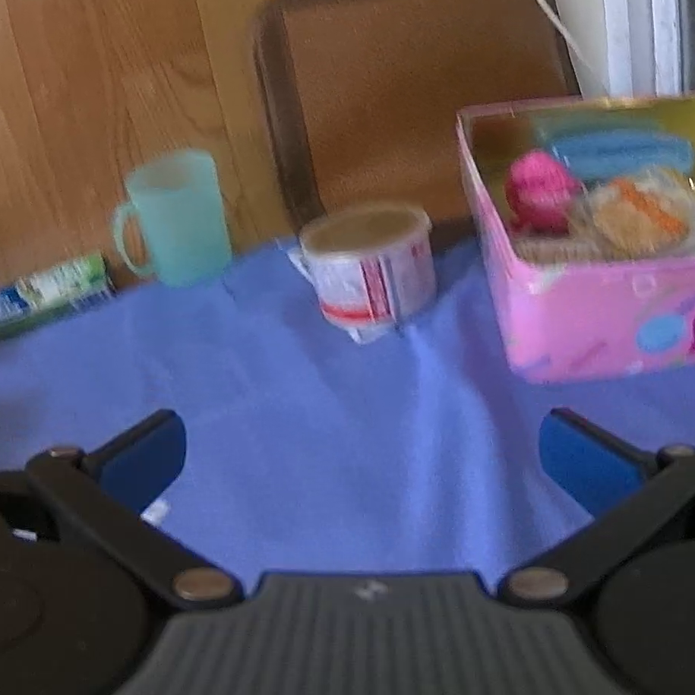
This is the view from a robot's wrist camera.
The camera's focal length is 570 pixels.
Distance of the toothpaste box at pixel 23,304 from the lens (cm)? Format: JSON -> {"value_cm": 43.9}
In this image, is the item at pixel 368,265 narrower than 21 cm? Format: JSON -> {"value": true}
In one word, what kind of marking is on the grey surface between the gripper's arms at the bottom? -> ridges
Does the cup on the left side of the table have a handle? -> Yes, the cup has a handle.
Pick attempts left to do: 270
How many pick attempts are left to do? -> There are 270 pick attempts left to do.
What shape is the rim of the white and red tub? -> round
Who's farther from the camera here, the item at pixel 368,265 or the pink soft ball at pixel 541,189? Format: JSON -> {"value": "pink soft ball"}
